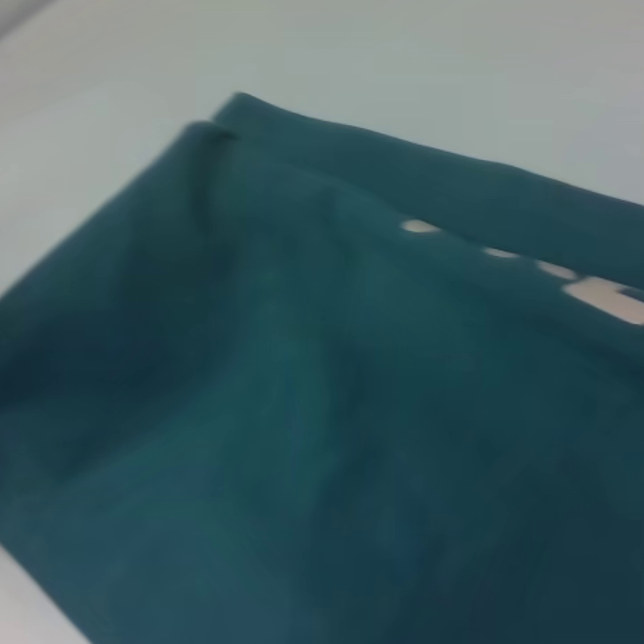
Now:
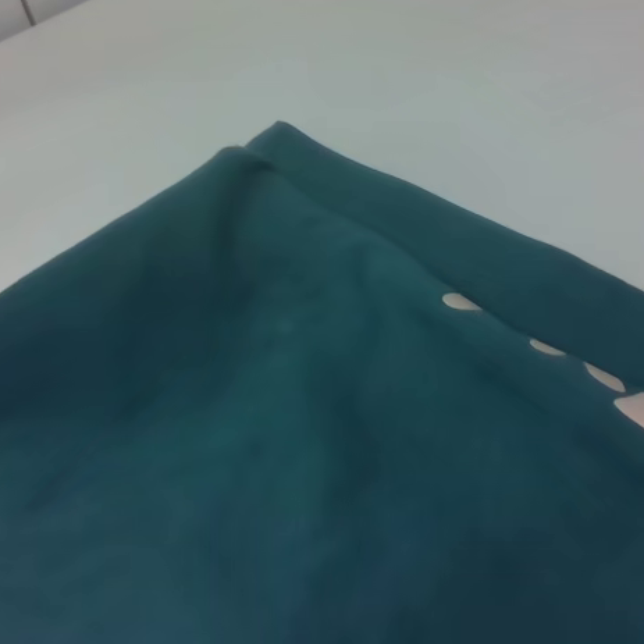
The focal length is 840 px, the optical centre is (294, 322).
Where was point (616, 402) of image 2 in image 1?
[566, 288]
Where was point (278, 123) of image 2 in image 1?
[237, 94]
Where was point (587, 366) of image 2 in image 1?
[539, 263]
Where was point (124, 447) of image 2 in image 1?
[141, 405]
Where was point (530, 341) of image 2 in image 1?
[485, 249]
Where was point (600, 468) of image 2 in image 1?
[558, 347]
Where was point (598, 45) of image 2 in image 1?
out of view
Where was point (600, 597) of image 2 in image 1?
[569, 454]
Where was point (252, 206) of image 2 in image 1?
[222, 174]
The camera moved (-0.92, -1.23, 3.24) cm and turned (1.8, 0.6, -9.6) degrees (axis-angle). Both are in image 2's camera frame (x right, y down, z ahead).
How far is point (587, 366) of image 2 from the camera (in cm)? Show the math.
In image 1: (539, 263)
Lens distortion: small
Without the rotation = (539, 263) rotated by (-1.8, -0.6, 9.6) degrees = (533, 330)
Disparity in x = 533 - 587 = -54 px
Pixels from centre = 533 - 294 = 239 px
Depth = (focal length * move right - pixels from centre * move ahead) / disparity = (840 * (-0.92) - 239 * 3.24) / (-54) = (-772.8 - 774.36) / (-54) = -1547.16 / (-54) = 28.7 cm
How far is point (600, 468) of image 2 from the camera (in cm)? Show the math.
In image 1: (558, 347)
Lens distortion: small
Without the rotation = (558, 347) rotated by (-1.8, -0.6, 9.6) degrees = (539, 416)
Disparity in x = 539 - 600 = -61 px
Pixels from centre = 539 - 294 = 245 px
Depth = (focal length * move right - pixels from centre * move ahead) / disparity = (840 * (-0.92) - 245 * 3.24) / (-61) = (-772.8 - 793.8) / (-61) = -1566.6 / (-61) = 25.7 cm
